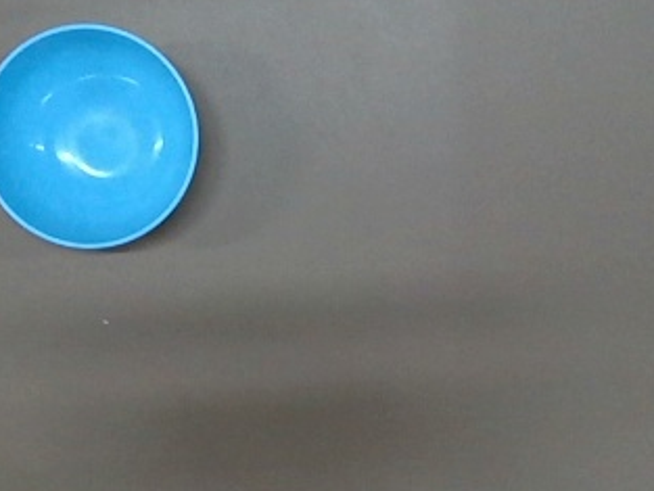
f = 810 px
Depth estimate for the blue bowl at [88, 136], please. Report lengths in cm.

52.0 centimetres

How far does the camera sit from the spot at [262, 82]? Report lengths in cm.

52.8 centimetres

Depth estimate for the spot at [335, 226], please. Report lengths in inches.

21.3 inches

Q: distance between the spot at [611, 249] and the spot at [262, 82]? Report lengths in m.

0.257 metres

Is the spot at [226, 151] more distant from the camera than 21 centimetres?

yes

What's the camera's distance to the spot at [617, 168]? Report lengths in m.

0.546 metres

